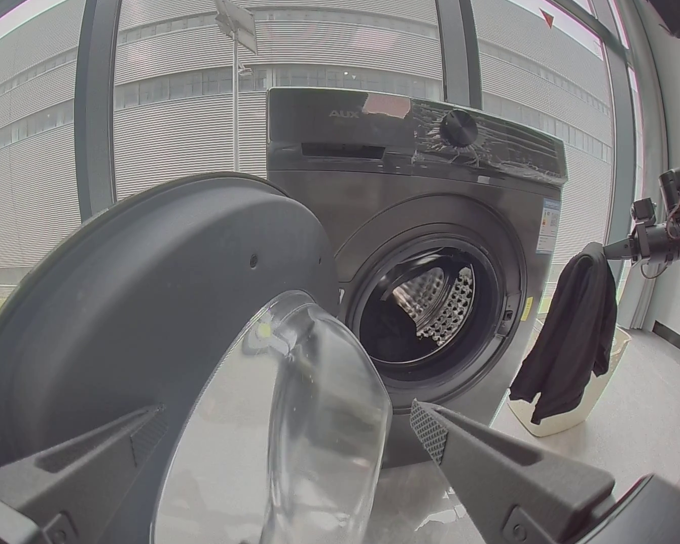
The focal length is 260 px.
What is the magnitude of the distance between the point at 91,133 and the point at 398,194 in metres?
1.100

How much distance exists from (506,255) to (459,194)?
0.167 metres

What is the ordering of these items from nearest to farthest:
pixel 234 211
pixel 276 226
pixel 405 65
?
pixel 234 211 < pixel 276 226 < pixel 405 65

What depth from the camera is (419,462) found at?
63.3 centimetres

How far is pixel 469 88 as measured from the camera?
2.818 feet

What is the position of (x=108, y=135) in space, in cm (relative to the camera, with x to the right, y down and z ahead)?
(-90.0, -56.9, 72.3)

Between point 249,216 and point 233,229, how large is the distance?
1.6 centimetres

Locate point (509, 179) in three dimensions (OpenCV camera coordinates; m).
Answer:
(0.305, -0.160, 0.426)

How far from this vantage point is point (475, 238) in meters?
0.458

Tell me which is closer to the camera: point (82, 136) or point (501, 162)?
point (501, 162)

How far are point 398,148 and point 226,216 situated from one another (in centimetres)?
32.5

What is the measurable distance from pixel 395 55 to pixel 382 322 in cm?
103.5

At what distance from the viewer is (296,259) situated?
0.676 feet

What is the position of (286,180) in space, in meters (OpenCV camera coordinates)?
(-0.072, -0.130, 0.358)

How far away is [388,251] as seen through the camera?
1.419ft

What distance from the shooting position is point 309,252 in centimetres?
23.0

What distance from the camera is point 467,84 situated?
86.1 cm

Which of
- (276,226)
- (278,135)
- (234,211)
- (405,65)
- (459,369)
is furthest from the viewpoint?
(405,65)

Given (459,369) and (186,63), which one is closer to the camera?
(459,369)

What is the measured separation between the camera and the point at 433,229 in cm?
43.8

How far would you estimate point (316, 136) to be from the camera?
339 millimetres

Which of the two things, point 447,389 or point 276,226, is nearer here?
point 276,226

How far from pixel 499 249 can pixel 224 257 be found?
1.666 ft
